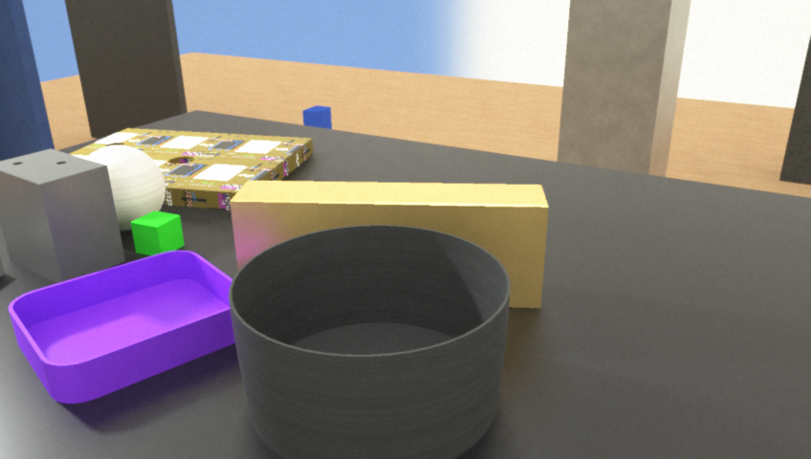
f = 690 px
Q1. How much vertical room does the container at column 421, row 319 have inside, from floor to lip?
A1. 2.4 inches

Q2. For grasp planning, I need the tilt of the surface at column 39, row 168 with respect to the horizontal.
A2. 0°

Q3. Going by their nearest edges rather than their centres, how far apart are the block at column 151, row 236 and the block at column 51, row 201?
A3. 0.5 inches

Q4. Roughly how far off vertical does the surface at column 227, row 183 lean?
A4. 90°

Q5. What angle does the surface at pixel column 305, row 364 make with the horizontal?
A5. 89°

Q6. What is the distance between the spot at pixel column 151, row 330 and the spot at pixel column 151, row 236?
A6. 4.4 inches

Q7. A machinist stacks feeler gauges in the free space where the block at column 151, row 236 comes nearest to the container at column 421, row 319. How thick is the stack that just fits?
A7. 6.4 inches

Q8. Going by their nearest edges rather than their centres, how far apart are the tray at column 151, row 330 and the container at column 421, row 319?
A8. 1.1 inches

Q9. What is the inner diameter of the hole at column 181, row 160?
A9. 1.0 inches

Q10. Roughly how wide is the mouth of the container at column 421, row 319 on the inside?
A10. 5.1 inches

